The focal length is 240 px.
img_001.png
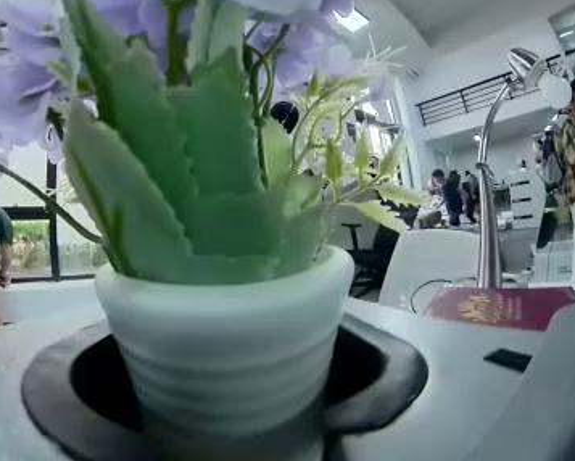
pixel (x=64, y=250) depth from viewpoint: 1.78m
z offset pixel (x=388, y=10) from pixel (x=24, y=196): 0.34m
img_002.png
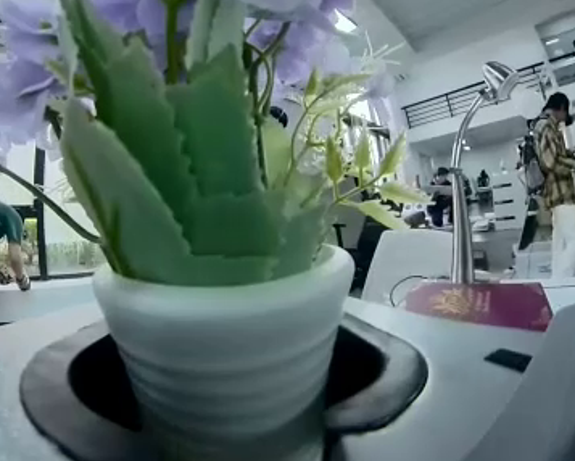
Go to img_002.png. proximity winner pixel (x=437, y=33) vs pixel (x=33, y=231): pixel (x=33, y=231)
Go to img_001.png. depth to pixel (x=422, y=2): 1.83m
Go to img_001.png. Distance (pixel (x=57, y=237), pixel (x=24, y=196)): 0.53m
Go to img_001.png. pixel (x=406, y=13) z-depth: 2.01m
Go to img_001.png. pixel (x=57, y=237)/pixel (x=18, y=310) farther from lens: pixel (x=57, y=237)
